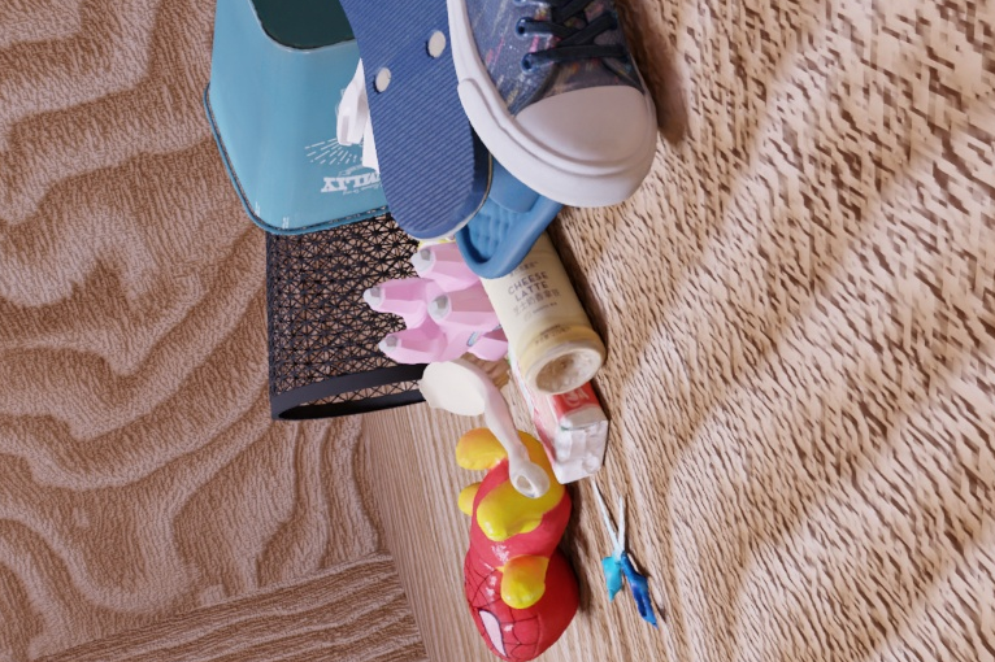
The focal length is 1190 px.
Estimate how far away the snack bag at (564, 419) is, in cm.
85.4
